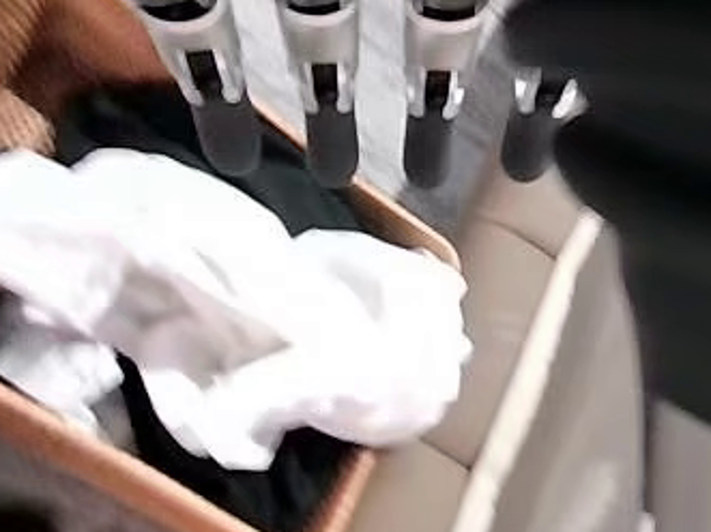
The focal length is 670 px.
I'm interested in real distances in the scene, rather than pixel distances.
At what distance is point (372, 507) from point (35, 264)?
0.259 meters

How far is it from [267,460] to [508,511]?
0.172 metres

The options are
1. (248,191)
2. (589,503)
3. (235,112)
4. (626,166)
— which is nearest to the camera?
(626,166)

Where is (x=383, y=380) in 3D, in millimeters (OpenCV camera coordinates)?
(18, 75, 428)

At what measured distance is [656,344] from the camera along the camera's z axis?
0.068 meters

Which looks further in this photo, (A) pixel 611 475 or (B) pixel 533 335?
(B) pixel 533 335

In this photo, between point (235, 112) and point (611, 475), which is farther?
point (611, 475)

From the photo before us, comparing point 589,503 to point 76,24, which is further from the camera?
point 76,24

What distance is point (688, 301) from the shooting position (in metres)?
0.061

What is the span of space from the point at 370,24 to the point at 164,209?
579 mm

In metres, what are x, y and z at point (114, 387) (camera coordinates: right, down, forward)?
(-0.148, 0.076, 0.417)

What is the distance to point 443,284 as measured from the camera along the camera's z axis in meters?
0.467

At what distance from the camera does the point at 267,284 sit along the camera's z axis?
423 millimetres

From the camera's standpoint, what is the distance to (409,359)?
0.435 meters

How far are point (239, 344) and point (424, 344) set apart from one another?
0.394ft

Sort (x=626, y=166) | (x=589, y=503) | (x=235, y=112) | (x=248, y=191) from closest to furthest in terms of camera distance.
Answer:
(x=626, y=166) < (x=235, y=112) < (x=589, y=503) < (x=248, y=191)

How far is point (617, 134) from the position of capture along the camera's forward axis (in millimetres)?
63

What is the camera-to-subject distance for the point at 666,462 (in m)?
0.070

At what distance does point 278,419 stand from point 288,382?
2.5 centimetres

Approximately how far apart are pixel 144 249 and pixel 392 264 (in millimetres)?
156

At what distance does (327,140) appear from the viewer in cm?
16.9

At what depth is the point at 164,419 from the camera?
15.86 inches

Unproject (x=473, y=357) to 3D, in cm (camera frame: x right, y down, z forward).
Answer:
(9.3, 7.2, 51.6)
